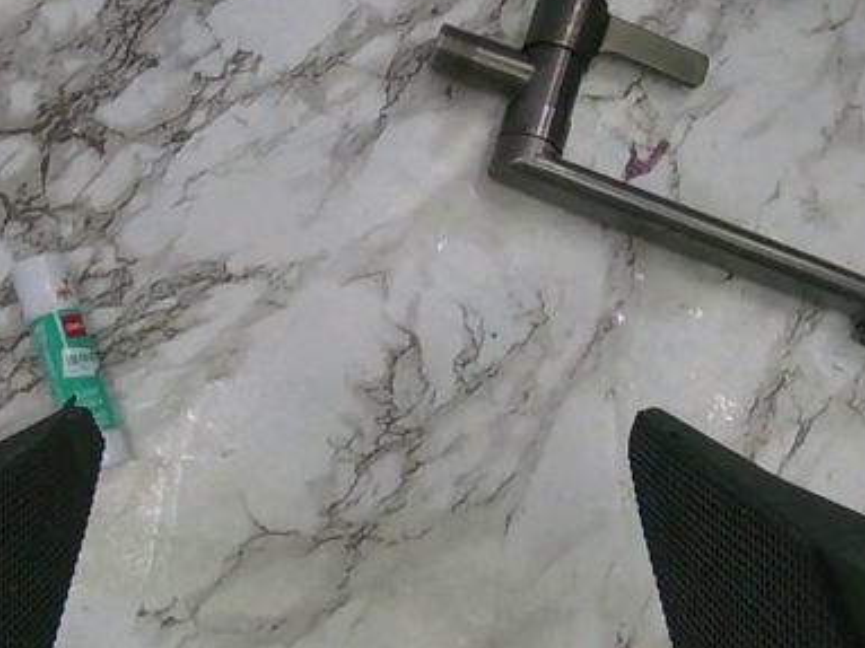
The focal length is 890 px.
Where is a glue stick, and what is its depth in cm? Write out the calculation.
Position in the image: (46, 294)
Edge pixels: (43, 371), (96, 353)
Apparent span = √((96 - 43)² + (371 - 353)²) = 56 px
Real span ≈ 2.0 cm
Depth = focal length × real span / apparent span = 890 × 2.0 / 56 = 31.8 cm
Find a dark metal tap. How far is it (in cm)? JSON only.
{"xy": [572, 30], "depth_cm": 35.3}
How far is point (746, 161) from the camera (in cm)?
38.7
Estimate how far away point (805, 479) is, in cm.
36.9
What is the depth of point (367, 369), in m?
0.352
